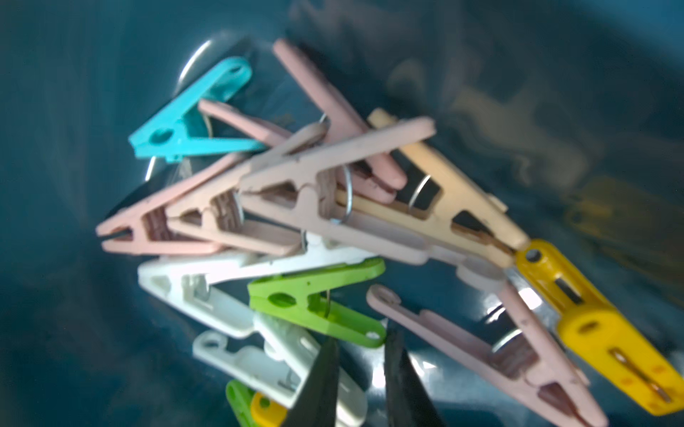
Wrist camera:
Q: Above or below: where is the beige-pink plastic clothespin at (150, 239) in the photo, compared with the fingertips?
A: Above.
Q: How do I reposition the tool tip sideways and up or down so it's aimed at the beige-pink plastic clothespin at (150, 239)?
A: Left: 7.7 cm, then up: 3.9 cm.
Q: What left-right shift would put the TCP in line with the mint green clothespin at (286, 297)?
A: Left: 2.7 cm.
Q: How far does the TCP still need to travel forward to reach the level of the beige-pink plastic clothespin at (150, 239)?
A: 1.2 cm.
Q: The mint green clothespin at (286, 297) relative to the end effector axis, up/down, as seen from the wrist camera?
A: Up: 1.9 cm.
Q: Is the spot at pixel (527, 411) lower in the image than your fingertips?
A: Yes.
